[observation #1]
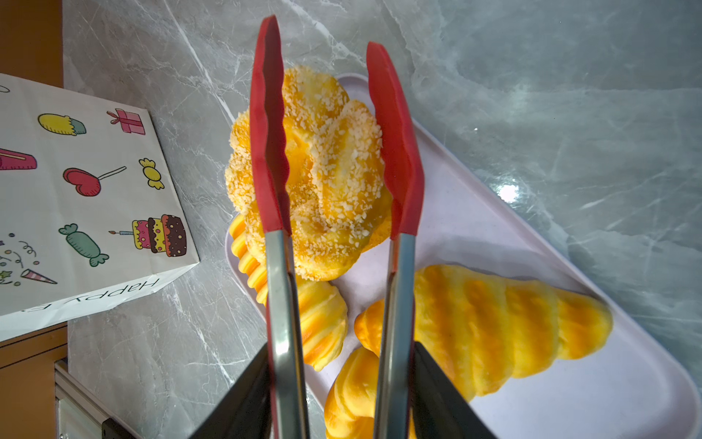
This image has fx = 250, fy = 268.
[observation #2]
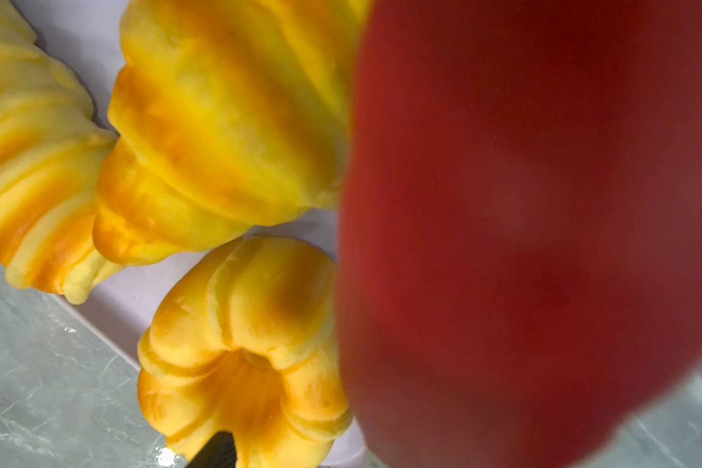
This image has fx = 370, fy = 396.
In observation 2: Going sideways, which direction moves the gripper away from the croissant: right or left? right
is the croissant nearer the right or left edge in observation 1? right
